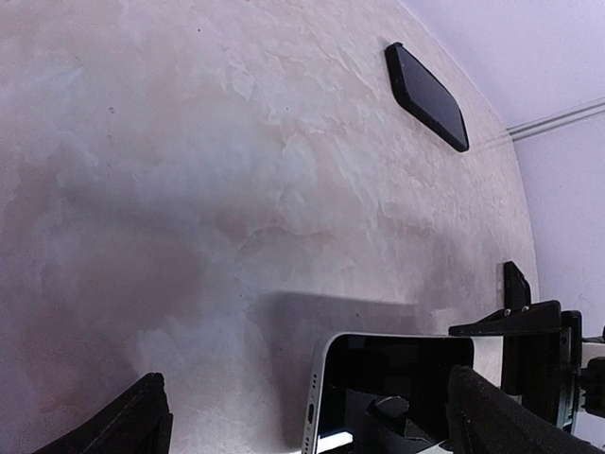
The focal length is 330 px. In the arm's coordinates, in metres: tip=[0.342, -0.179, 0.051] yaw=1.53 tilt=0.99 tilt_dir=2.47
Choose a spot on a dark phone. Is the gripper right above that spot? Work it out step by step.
Dark phone: pixel (419, 92)
Where the gripper would land: (235, 376)
Offset right in the image ≈ 0.170 m
Offset up in the image ≈ 0.222 m
Image right, in the arm's axes = (cos(yaw), sin(yaw)) = (cos(1.53), sin(1.53)) = (0.041, 0.999)
Image up, in the arm's axes = (-sin(yaw), cos(yaw)) = (-0.999, 0.041)
Move = offset right * image right + offset up * image up = 0.170 * (0.041, 0.999) + 0.222 * (-0.999, 0.041) = (-0.215, 0.179) m
Goal = tip + move = (0.342, -0.179) + (-0.215, 0.179) = (0.127, 0.000) m
Distance to move = sqrt((-0.215)^2 + 0.179^2) = 0.280 m
Lined up (within 0.02 m)? 0.280 >= 0.02, so no
